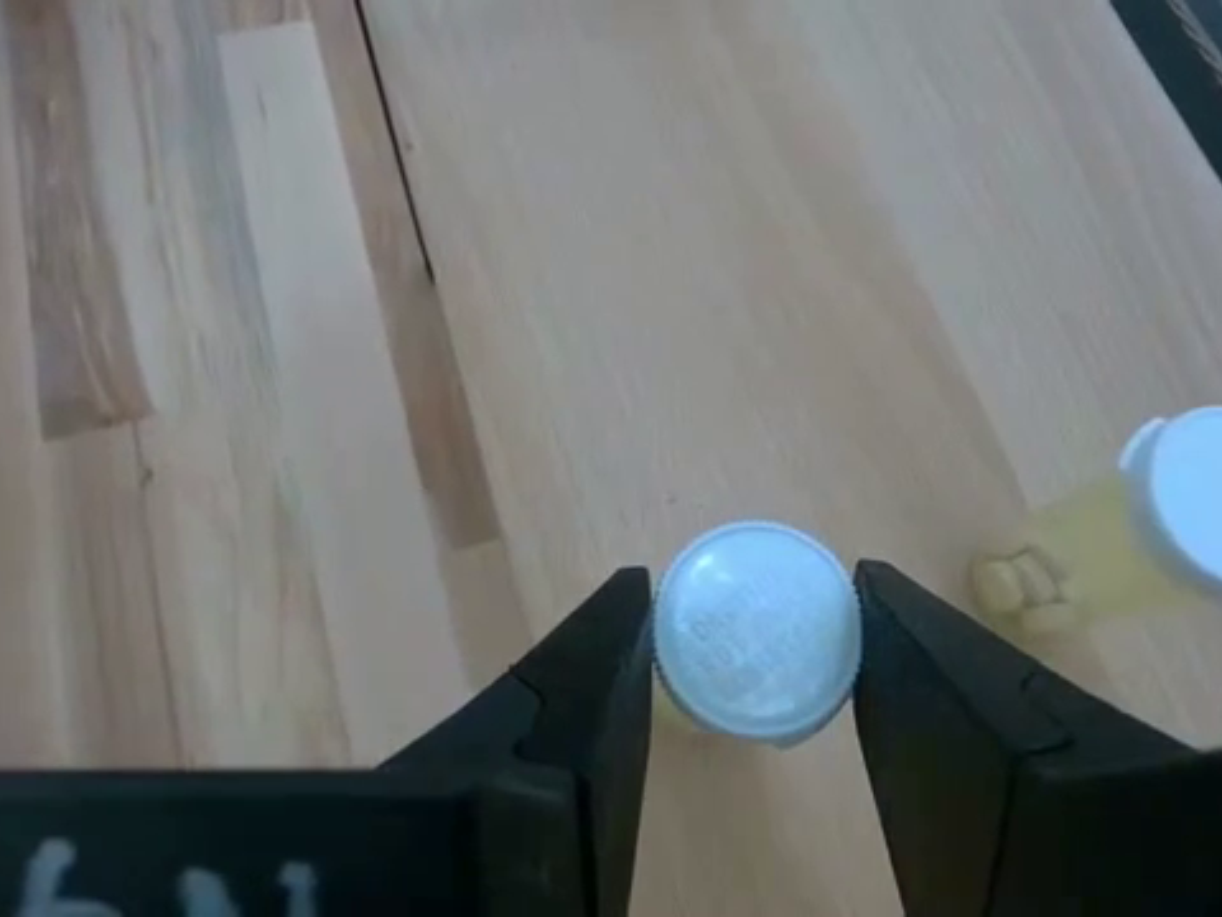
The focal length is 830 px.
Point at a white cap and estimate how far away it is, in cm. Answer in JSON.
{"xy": [757, 612], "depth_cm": 9.9}
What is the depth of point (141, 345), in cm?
32.4
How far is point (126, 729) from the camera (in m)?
0.278
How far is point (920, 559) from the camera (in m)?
0.168
